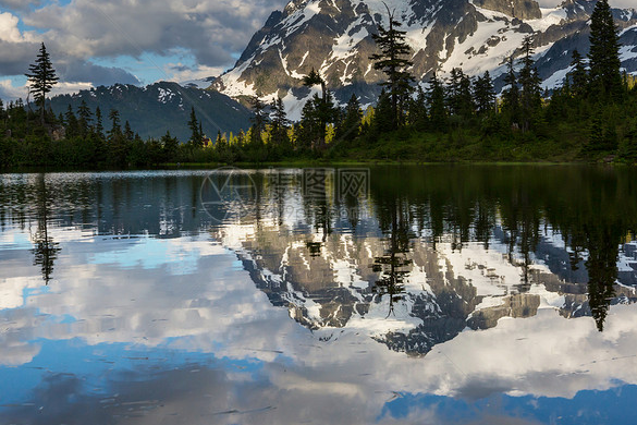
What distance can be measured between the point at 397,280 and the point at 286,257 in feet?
15.1

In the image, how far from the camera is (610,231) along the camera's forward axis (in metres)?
22.6

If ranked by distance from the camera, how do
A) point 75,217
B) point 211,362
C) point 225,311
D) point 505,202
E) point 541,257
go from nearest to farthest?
point 211,362
point 225,311
point 541,257
point 75,217
point 505,202

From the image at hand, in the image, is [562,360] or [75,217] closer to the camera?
[562,360]

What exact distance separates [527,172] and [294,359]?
63978mm

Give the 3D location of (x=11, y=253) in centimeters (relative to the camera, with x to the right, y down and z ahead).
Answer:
(-1037, 138, 1914)

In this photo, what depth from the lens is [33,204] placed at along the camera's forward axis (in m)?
35.9

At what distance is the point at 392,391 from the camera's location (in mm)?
8433

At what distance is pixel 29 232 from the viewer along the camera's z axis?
23.9 meters

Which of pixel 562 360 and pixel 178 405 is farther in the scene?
pixel 562 360

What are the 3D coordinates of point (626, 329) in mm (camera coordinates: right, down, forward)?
(5700, 2166, 11229)

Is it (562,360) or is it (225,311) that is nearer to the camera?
(562,360)

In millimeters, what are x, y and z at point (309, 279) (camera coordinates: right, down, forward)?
(-247, 1765, 15445)

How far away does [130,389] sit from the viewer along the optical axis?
8.30 metres

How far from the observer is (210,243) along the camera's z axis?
21828 millimetres

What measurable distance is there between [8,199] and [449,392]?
3759 cm

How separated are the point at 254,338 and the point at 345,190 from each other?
123ft

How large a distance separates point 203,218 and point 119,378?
21332 millimetres

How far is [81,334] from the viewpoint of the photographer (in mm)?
10929

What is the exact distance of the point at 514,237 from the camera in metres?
22.1

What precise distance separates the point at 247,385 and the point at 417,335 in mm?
3711

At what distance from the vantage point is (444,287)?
14527mm

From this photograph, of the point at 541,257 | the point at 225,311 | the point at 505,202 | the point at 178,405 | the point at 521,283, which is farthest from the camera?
the point at 505,202
